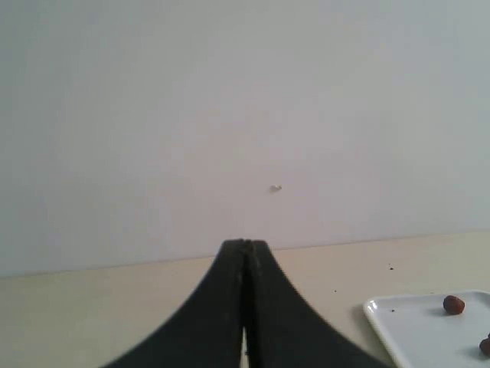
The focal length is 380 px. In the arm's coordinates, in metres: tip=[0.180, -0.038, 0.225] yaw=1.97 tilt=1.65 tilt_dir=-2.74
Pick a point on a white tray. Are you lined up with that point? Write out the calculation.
White tray: pixel (421, 336)
Going straight down, the gripper lands: below the image
Error right in the image ≈ 0.200 m
Error up in the image ≈ 0.285 m
Image right, in the arm's axes = (cos(yaw), sin(yaw)) = (cos(1.97), sin(1.97)) = (-0.389, 0.921)
Image up, in the arm's axes = (-sin(yaw), cos(yaw)) = (-0.921, -0.389)
Move = error right × image right + error up × image up = 0.200 × (-0.389, 0.921) + 0.285 × (-0.921, -0.389) = (-0.340, 0.073) m
Target = tip + move = (0.180, -0.038) + (-0.340, 0.073) = (-0.160, 0.035) m
Length of the move = √((-0.340)² + 0.073²) = 0.348 m
Lined up (within 0.02 m)? 0.348 ≥ 0.02, so no
